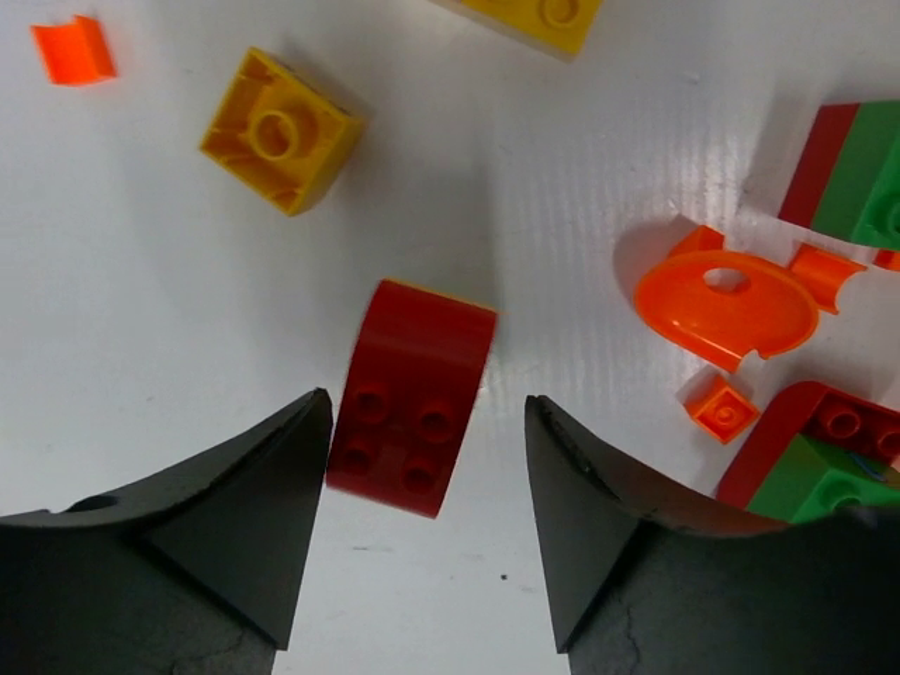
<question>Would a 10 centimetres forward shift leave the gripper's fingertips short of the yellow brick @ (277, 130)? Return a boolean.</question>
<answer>false</answer>
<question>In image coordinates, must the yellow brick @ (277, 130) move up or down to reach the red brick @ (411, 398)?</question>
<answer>down</answer>
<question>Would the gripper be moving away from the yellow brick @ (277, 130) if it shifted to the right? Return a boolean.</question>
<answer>true</answer>
